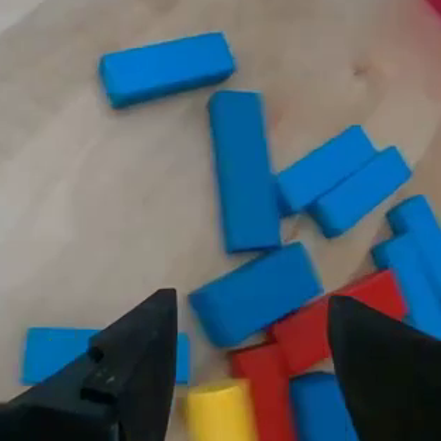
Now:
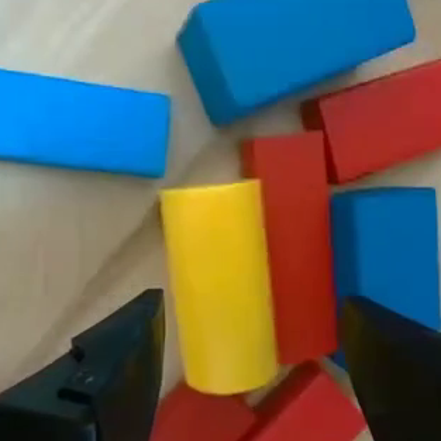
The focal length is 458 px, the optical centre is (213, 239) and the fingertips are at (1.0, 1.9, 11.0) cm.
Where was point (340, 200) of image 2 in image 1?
[294, 385]
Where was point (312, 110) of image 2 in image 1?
[269, 331]
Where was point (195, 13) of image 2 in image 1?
[204, 289]
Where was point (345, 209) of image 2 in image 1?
[297, 392]
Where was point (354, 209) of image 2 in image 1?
[302, 391]
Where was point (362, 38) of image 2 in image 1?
[294, 294]
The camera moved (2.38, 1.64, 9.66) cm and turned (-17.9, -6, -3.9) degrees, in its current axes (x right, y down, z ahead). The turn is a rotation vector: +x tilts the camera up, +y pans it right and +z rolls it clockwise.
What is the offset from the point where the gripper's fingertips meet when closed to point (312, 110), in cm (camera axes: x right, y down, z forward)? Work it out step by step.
Same point in image 1: (269, 331)
Lens distortion: small
Without the rotation = (269, 331) rotated by (17.9, 6, 3.9) degrees = (316, 192)
Disparity in y = 192 − 110 = 82 px
Pixels from centre = 192 − 239 = -47 px
Depth = (focal length × move down − pixels from centre × move ahead) / disparity = (458 × 1.64 − (-47) × 9.66) / 82 = (751.12 − (-454.02)) / 82 = 1205.14 / 82 = 14.7 cm
Right of the camera = (x − centre x) × depth / focal length = (312 − 213) × 14.7 / 458 = 3.2 cm
Down from the camera = (y − centre y) × depth / focal length = (110 − 239) × 14.7 / 458 = -4.1 cm
From the fingertips = (right, down, depth) − fingertips = (3.2, -4.1, 14.7) − (1.0, 1.9, 11.0) = (2.2, -6.0, 3.7) cm
Between the fingers? no
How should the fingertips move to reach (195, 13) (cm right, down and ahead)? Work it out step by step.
Same point in image 1: (204, 289)
Lens distortion: small
Without the rotation = (204, 289) rotated by (17.9, 6, 3.9) degrees = (254, 145)
Disparity in y = 145 − 13 = 132 px
Pixels from centre = 145 − 239 = -94 px
Depth = (focal length × move down − pixels from centre × move ahead) / disparity = (458 × 1.64 − (-94) × 9.66) / 132 = (751.12 − (-908.04)) / 132 = 1659.16 / 132 = 12.6 cm
Right of the camera = (x − centre x) × depth / focal length = (195 − 213) × 12.6 / 458 = -0.5 cm
Down from the camera = (y − centre y) × depth / focal length = (13 − 239) × 12.6 / 458 = -6.2 cm
From the fingertips = (right, down, depth) − fingertips = (-0.5, -6.2, 12.6) − (1.0, 1.9, 11.0) = (-1.5, -8.1, 1.6) cm
Between the fingers? no
